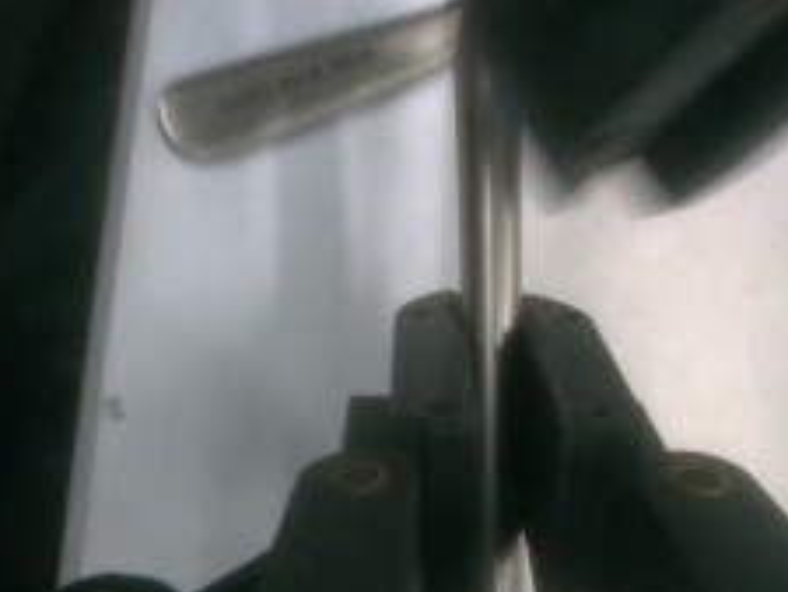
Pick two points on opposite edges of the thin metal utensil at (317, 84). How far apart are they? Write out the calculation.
Actual size ≈ 1.4 cm
Edges: (303, 42), (329, 118)
Apparent size = √((329 − 303)² + (118 − 42)²) = 80 px
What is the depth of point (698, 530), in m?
0.06
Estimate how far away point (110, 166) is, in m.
0.11
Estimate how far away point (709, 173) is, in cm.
9.2
